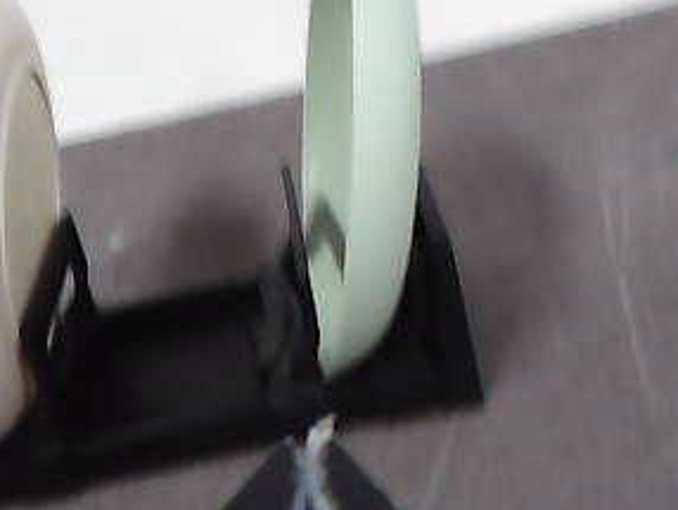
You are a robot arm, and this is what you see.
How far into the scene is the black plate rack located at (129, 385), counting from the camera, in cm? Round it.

Its depth is about 49 cm.

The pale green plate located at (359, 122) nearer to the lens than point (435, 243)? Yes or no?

Yes.

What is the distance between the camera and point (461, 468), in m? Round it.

Depth: 0.40 m.

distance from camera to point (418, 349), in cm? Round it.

Point (418, 349) sits about 42 cm away.

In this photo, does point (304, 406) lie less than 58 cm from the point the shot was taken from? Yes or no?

Yes.

